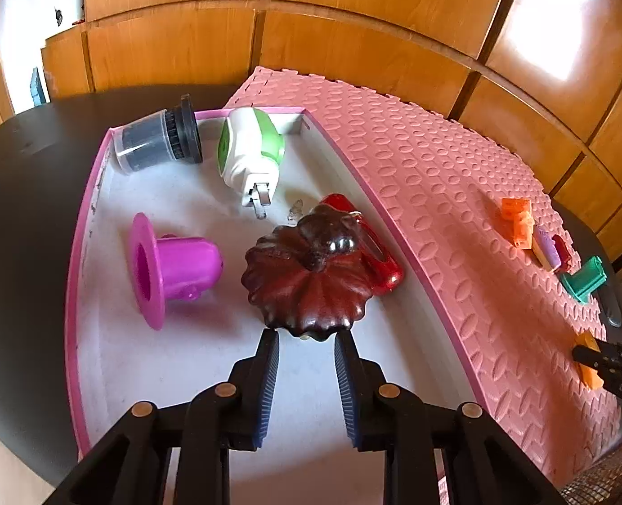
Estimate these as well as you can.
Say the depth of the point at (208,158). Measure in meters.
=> 0.211 m
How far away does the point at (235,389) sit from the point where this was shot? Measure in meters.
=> 0.073 m
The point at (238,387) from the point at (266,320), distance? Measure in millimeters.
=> 38 mm
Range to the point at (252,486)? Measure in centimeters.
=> 9.2 cm
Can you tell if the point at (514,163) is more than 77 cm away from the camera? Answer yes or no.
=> No
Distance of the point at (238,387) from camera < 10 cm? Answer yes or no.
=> Yes
